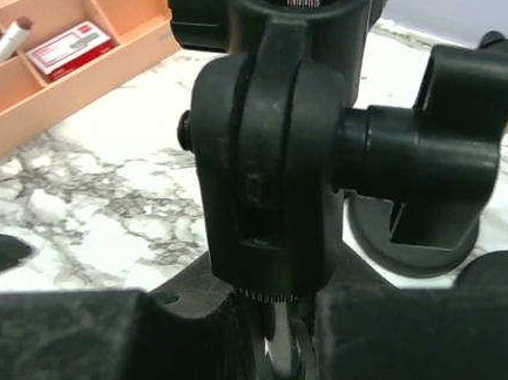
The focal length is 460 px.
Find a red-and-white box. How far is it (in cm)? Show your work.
Position in the image: (67, 54)
Edge pixels: (36, 69), (103, 32)
Apparent size = sqrt((103 - 36)^2 + (69 - 32)^2) = 77 px
Physical size ≈ 7.0 cm
Distance = focal length * physical size / apparent size = 460 * 7.0 / 77 = 41.8 cm
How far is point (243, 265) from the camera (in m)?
0.07
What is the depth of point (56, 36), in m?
0.45
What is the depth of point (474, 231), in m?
0.38
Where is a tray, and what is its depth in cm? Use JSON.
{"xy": [1, 116], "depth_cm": 38.2}
